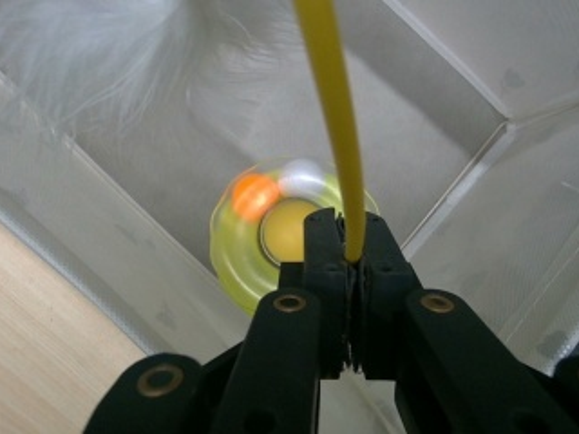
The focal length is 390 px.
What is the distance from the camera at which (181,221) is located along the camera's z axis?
1.046 feet

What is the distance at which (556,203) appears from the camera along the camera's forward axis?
0.196 m

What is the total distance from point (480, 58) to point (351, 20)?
0.361 feet

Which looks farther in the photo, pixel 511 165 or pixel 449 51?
pixel 449 51

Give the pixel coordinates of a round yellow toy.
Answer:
[281,237]

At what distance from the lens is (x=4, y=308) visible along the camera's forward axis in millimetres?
315

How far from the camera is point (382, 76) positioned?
329 mm

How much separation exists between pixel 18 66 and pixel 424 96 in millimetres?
329

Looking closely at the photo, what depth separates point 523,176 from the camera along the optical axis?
253mm

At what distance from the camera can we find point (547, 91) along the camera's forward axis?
279 millimetres

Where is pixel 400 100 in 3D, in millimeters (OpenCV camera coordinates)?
(94, -99, 328)

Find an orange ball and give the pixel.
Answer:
[254,194]

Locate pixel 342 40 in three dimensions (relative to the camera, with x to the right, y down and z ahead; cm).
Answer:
(4.5, -14.9, 32.9)

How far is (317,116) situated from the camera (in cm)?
32.5

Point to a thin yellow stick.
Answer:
(332,116)

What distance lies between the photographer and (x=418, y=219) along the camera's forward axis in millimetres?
324

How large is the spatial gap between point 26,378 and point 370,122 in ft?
1.121

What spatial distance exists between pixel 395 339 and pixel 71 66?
34.2 cm

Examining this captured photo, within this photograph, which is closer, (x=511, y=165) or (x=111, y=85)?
(x=511, y=165)
